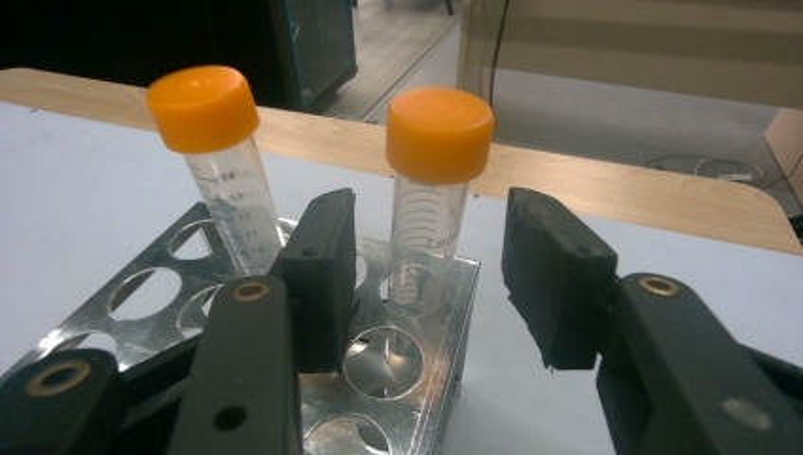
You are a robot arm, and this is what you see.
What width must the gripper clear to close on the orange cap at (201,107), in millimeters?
20 mm
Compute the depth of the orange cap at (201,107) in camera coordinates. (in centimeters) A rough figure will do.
8 cm
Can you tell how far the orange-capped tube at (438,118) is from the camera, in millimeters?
77 mm
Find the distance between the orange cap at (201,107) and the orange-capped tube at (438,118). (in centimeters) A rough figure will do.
5 cm
